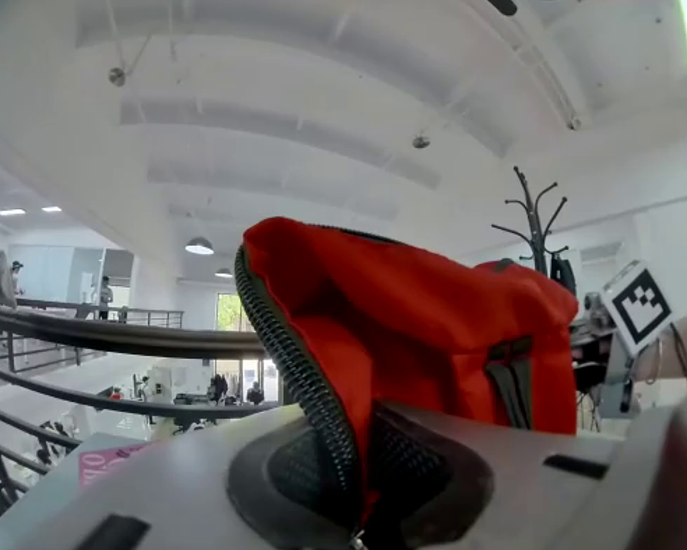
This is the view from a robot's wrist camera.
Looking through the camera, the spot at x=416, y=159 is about 3.4 m away.
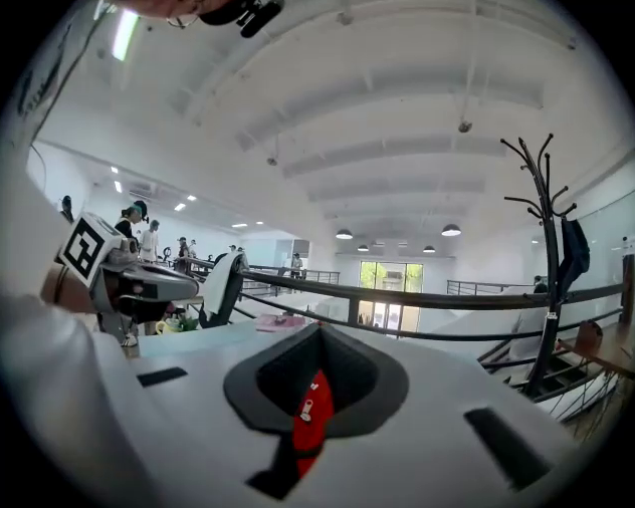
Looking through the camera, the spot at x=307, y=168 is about 3.8 m away.
